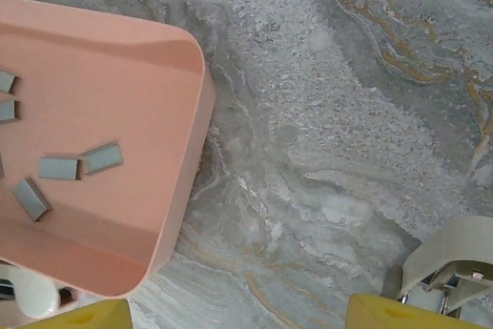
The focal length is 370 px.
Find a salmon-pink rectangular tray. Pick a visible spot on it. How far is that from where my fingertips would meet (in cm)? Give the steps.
Where the fingertips would meet: pixel (239, 315), depth ≈ 9.3 cm
Salmon-pink rectangular tray: pixel (105, 78), depth ≈ 22.7 cm
Ahead = object depth − fingertip depth = 22.7 − 9.3 = 13.4 cm
Right of the fingertips ≈ -8.0 cm
Down from the fingertips ≈ -9.4 cm
Distance = √(ahead² + right² + down²) = √(13.4² + (-8.0)² + (-9.4)²) = 18.2 cm
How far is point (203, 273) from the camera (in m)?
0.206
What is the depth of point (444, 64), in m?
0.187
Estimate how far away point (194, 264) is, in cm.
20.8
